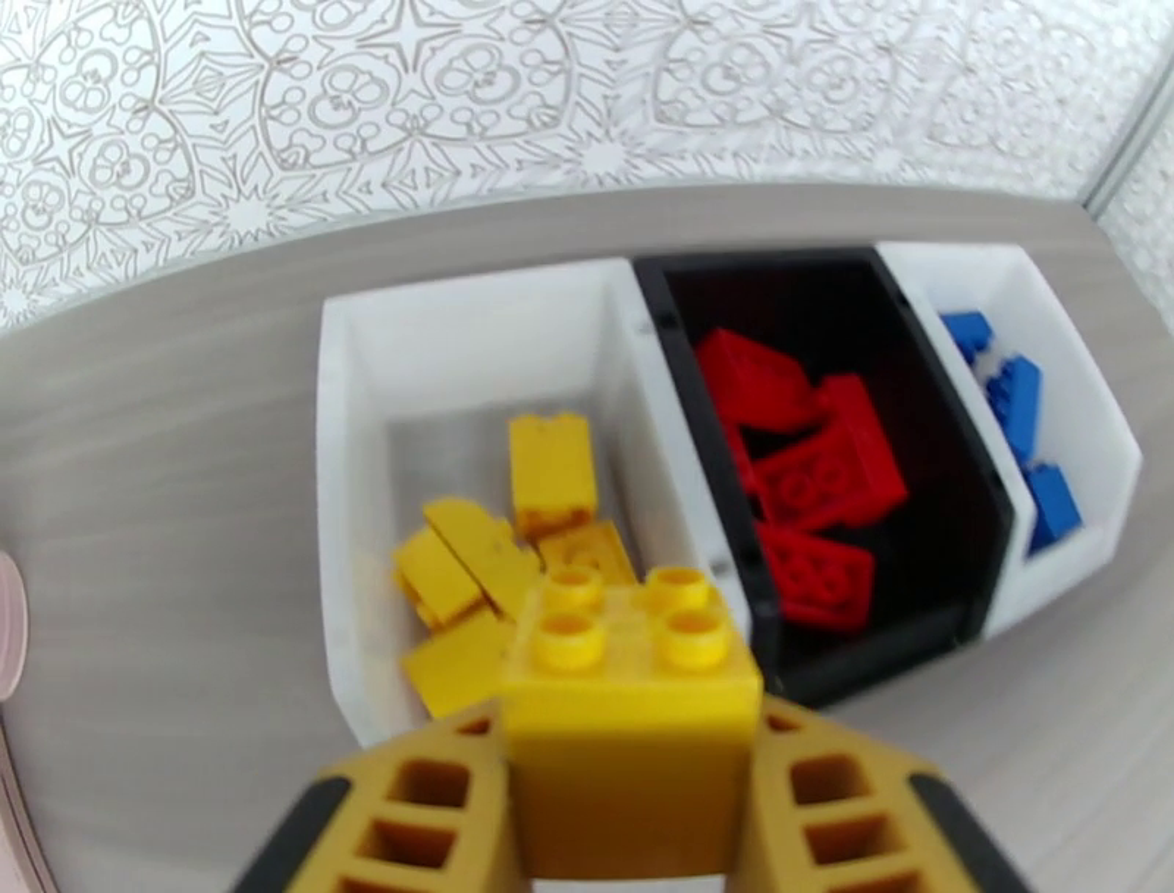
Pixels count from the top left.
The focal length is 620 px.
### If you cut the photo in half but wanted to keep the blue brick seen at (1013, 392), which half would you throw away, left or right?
left

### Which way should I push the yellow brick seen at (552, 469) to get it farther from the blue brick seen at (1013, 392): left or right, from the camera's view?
left

